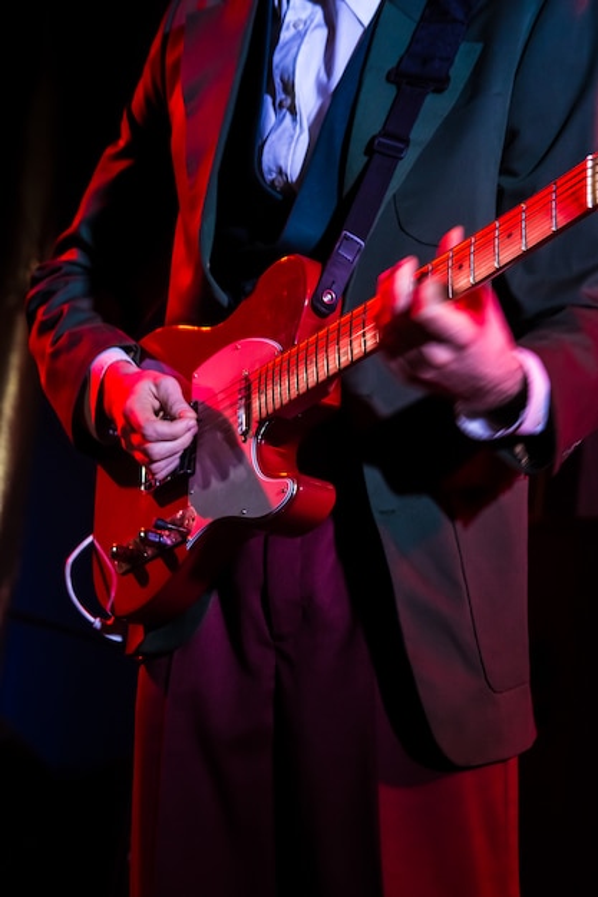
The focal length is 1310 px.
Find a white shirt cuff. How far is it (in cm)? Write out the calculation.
Pixel: (98, 377)
Edges: (93, 433), (115, 347)
Span in the image = sqrt((115 - 93)**2 + (433 - 347)**2) = 89 px
Physical span ~ 8.6 cm
Distance from the camera = focal length * physical span / span in the image = 1310 * 8.6 / 89 = 126.6 cm
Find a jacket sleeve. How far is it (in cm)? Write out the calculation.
Pixel: (108, 255)
Edges: (69, 436), (164, 23)
Span in the image = sqrt((164 - 69)**2 + (436 - 23)**2) = 424 px
Physical span ~ 46.9 cm
Distance from the camera = focal length * physical span / span in the image = 1310 * 46.9 / 424 = 144.9 cm
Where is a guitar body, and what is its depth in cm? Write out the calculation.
Pixel: (222, 457)
Edges: (134, 621), (309, 260)
Span in the image = sqrt((309 - 134)**2 + (621 - 260)**2) = 401 px
Physical span ~ 35.3 cm
Distance from the camera = focal length * physical span / span in the image = 1310 * 35.3 / 401 = 115.3 cm
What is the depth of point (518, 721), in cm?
103.2
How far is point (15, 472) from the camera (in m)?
1.94
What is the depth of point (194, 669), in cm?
114.1
